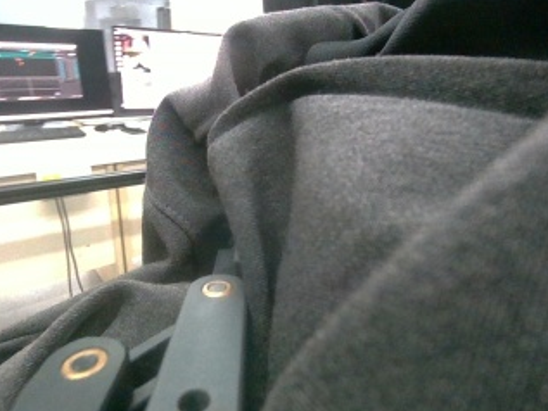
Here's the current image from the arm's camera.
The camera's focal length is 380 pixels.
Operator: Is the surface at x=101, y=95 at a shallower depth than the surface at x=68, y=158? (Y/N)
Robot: N
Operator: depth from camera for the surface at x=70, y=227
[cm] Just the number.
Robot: 135
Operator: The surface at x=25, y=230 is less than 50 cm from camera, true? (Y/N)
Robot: N
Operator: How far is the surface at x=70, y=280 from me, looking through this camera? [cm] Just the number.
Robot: 141
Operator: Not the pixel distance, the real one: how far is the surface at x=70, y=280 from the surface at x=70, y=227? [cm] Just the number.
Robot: 22
